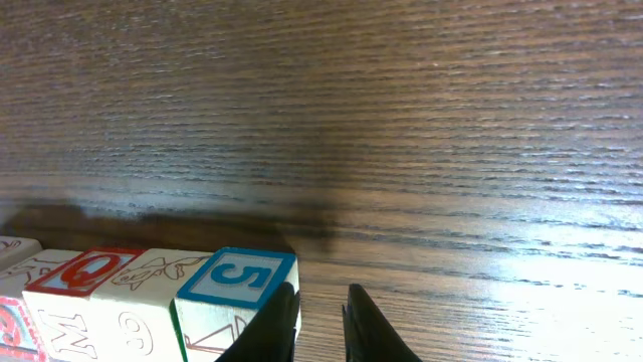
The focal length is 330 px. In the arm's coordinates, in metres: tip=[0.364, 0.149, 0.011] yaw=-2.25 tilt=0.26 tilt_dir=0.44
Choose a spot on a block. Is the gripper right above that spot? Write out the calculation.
Block: at (219, 300)
Where the gripper would land: (331, 263)
Gap right in the picture ≈ -0.027 m
Gap up in the picture ≈ 0.000 m
Picture right, in the arm's axes = (cos(yaw), sin(yaw)) = (cos(-2.25), sin(-2.25)) = (-0.628, -0.778)
Picture up, in the arm's axes = (-sin(yaw), cos(yaw)) = (0.778, -0.628)
Move = gap right × picture right + gap up × picture up = -0.027 × (-0.628, -0.778) + 0.000 × (0.778, -0.628) = (0.017, 0.021) m
Target = tip + move = (0.364, 0.149) + (0.017, 0.021) = (0.381, 0.170) m
Length of the move = √(0.017² + 0.021²) = 0.027 m
Lined up (within 0.02 m)? 0.027 ≥ 0.02, so no
